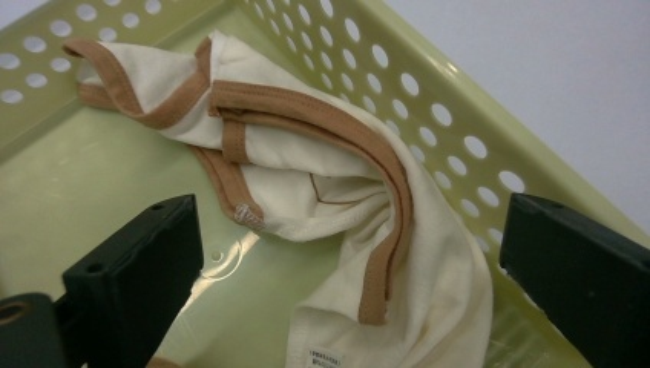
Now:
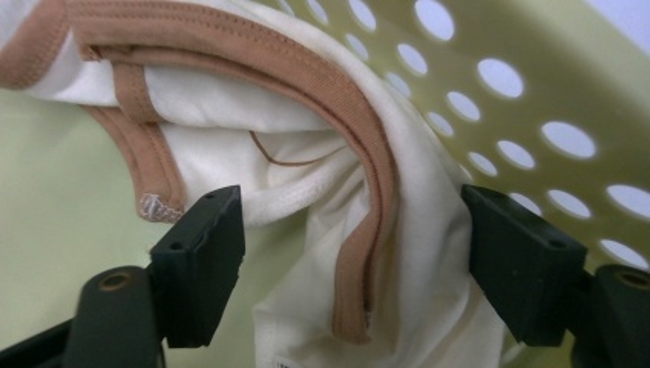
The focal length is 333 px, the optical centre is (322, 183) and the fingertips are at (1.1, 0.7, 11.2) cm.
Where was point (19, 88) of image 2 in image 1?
[159, 128]
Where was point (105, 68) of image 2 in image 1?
[216, 122]
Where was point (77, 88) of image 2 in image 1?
[192, 133]
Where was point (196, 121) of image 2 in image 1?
[275, 164]
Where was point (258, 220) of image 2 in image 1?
[306, 236]
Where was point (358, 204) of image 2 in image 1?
[383, 228]
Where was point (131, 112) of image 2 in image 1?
[228, 153]
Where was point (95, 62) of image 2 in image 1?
[215, 117]
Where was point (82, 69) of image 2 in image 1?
[199, 122]
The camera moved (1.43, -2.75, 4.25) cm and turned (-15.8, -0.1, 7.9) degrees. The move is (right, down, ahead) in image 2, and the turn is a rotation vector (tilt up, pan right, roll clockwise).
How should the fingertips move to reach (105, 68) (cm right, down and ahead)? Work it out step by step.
In image 1: (216, 122)
Lens distortion: small
With the camera's turn undone = (216, 122) rotated by (15.8, 0.1, -7.9) degrees = (193, 37)
Shift in x = 193 - 105 = 88 px
Pixels from centre = 193 - 322 = -129 px
Depth = (focal length * move right - pixels from centre * move ahead) / shift = (333 * 1.43 - (-129) * 4.25) / 88 = (476.19 - (-548.25)) / 88 = 1024.44 / 88 = 11.6 cm
Right of the camera ~ -7.7 cm
Down from the camera ~ -4.1 cm
From the fingertips = (right, down, depth) - fingertips = (-7.7, -4.1, 11.6) - (1.1, 0.7, 11.2) = (-8.8, -4.8, 0.4) cm
Would the fingertips close on that exact spot? no
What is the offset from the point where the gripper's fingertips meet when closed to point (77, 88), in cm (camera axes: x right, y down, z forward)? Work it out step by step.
In image 1: (192, 133)
Lens distortion: small
With the camera's turn undone = (192, 133) rotated by (15.8, 0.1, -7.9) degrees = (170, 53)
Shift in x = 170 - 77 = 93 px
Pixels from centre = 170 - 322 = -152 px
Depth = (focal length * move right - pixels from centre * move ahead) / shift = (333 * 1.43 - (-152) * 4.25) / 93 = (476.19 - (-646)) / 93 = 1122.19 / 93 = 12.1 cm
Right of the camera = (x - centre x) * depth / focal length = (77 - 322) * 12.1 / 333 = -8.9 cm
Down from the camera = (y - centre y) * depth / focal length = (88 - 183) * 12.1 / 333 = -3.5 cm
From the fingertips = (right, down, depth) - fingertips = (-8.9, -3.5, 12.1) - (1.1, 0.7, 11.2) = (-10.0, -4.2, 0.9) cm
Would the fingertips close on that exact spot? no
